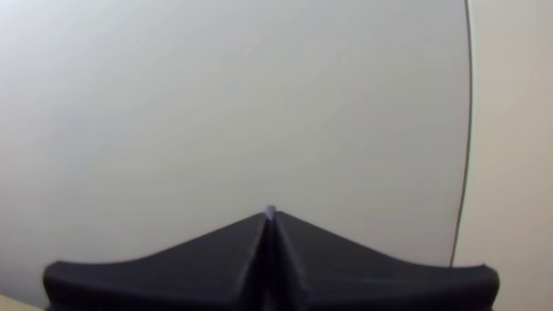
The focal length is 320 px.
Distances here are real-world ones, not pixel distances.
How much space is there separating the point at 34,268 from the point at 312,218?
0.782m

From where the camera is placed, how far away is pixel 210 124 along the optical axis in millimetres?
672

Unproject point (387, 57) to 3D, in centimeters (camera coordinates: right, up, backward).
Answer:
(25.5, 22.2, -68.4)

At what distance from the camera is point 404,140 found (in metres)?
0.715

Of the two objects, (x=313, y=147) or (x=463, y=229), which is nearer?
(x=313, y=147)

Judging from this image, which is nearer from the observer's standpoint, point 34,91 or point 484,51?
point 34,91

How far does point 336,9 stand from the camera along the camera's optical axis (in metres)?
0.659

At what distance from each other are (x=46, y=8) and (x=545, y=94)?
134.6 centimetres

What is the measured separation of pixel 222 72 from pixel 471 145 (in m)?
0.650

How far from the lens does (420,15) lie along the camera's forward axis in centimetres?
67.5

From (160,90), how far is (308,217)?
43.2 centimetres

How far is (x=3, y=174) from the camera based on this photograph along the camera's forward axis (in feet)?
2.096

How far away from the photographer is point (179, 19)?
63.3cm

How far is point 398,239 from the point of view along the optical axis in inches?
29.51

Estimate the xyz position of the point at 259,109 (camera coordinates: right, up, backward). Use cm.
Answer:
(-3.7, 9.8, -67.6)

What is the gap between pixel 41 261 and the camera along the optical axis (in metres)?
0.675

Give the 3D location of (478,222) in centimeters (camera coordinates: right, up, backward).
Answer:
(55.4, -19.2, -74.9)

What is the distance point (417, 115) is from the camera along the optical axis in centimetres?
71.0

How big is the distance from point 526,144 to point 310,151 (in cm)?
60.2

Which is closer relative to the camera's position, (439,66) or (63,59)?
(63,59)

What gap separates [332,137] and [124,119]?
462mm
